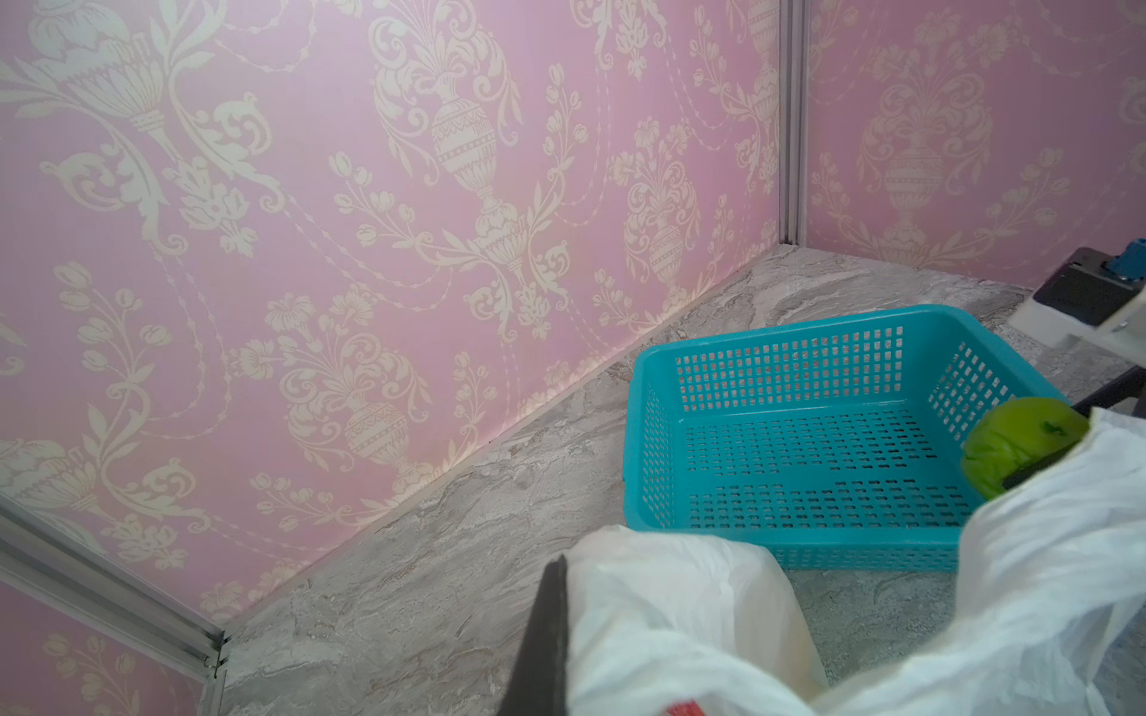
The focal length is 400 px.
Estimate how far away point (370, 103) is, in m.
0.459
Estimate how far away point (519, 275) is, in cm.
62.4
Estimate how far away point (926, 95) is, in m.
0.617
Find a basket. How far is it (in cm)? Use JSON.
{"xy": [797, 431], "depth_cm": 51.1}
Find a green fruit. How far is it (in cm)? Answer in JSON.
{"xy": [1028, 428], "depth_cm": 29.0}
